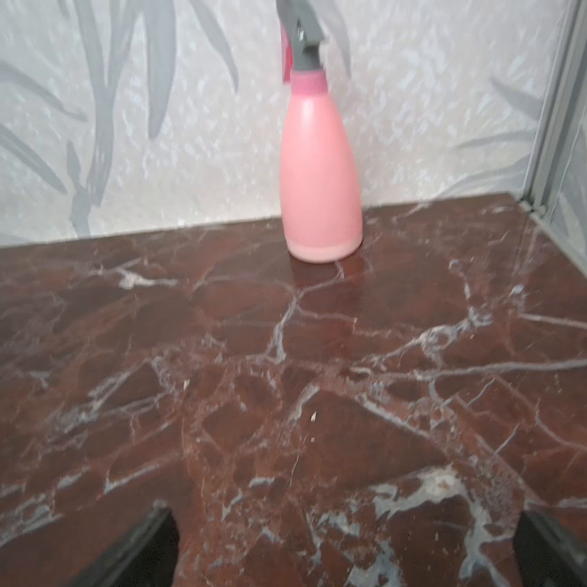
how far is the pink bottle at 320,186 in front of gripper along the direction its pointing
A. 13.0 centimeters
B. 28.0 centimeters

B.

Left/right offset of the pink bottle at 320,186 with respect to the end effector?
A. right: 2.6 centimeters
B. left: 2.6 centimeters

B.

